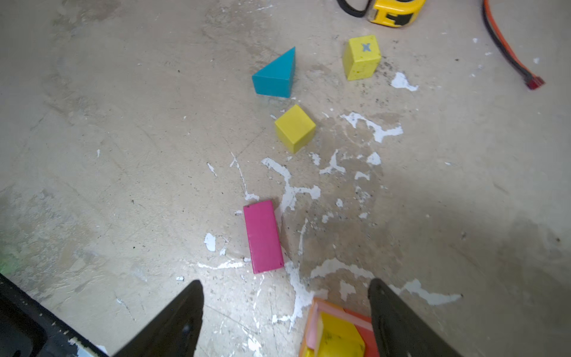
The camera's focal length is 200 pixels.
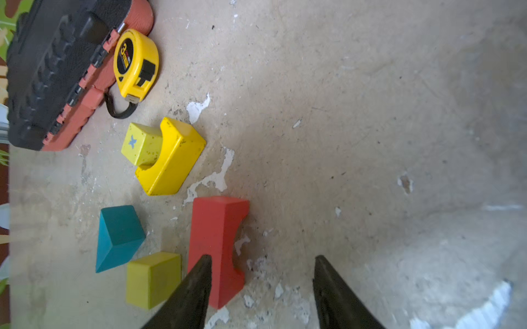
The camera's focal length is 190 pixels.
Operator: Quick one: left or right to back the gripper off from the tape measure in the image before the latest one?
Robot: left
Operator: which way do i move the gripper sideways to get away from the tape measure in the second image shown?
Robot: right
